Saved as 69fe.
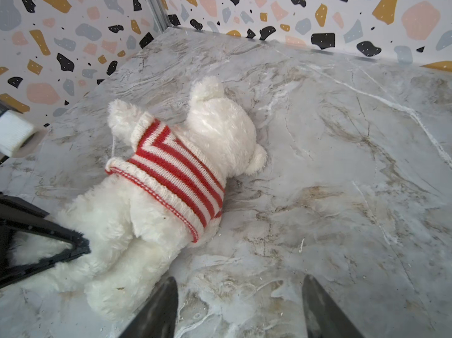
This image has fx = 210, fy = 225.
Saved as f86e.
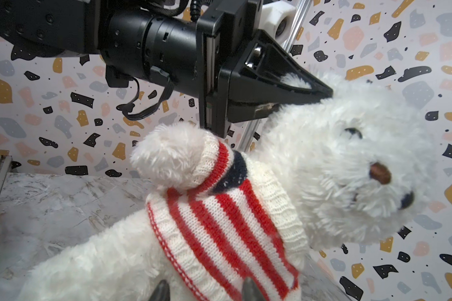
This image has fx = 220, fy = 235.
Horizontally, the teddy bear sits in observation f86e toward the right.
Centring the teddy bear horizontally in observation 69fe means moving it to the right.
